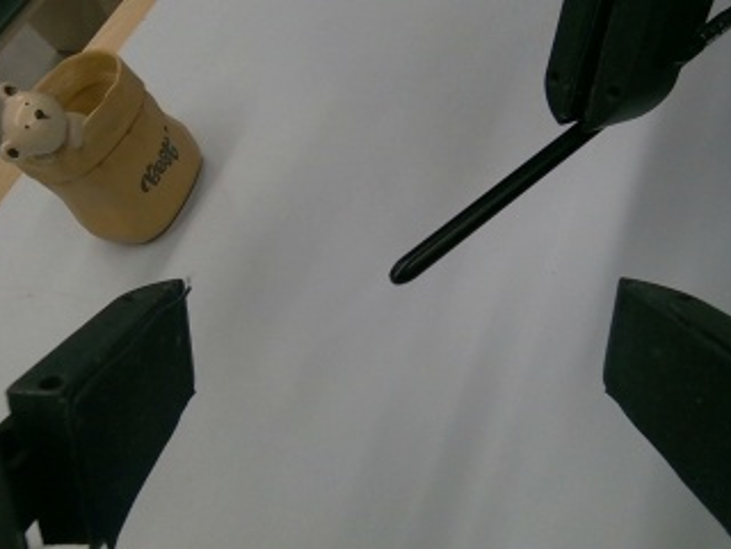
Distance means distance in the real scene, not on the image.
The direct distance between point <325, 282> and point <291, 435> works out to 7 cm.
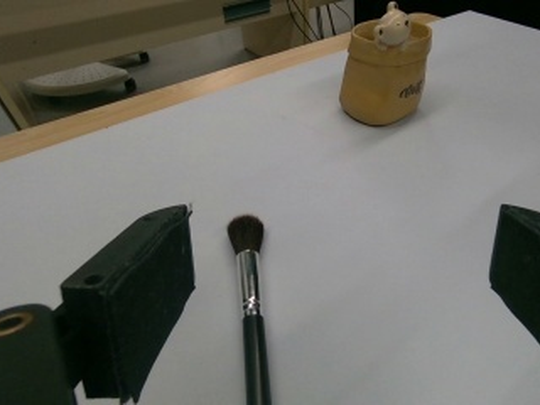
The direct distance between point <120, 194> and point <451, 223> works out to 26 cm.
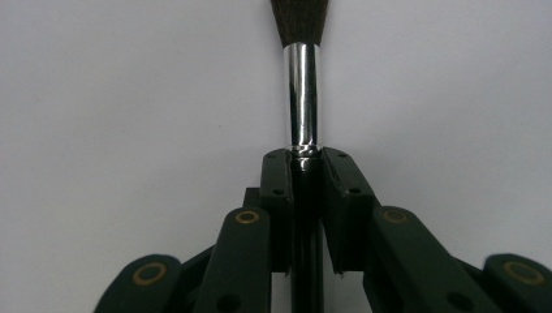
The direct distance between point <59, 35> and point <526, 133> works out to 19 cm.
